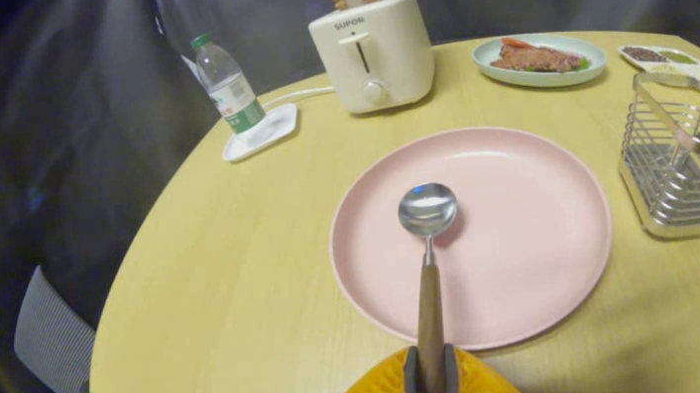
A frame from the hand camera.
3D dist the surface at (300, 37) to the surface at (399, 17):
19 inches.
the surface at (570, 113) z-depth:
12 inches.
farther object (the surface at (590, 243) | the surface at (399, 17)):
The surface at (399, 17).
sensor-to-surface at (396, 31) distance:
14 inches.
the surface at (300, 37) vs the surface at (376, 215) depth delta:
17 inches.
